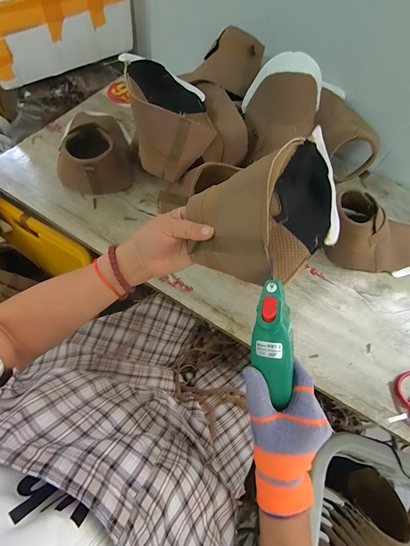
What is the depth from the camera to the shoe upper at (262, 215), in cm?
35.2
